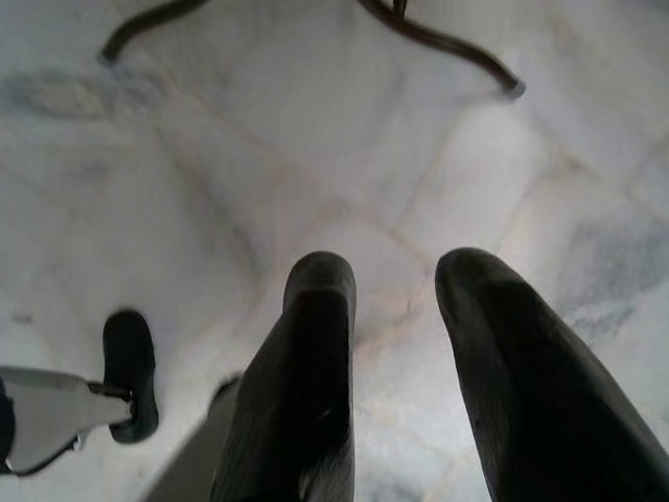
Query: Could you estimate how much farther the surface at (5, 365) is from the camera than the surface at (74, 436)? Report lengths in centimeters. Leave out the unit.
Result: 19.6
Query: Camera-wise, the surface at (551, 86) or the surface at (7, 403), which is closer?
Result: surface at (7, 403)
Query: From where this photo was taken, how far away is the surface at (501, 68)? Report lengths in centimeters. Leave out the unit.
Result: 65.3
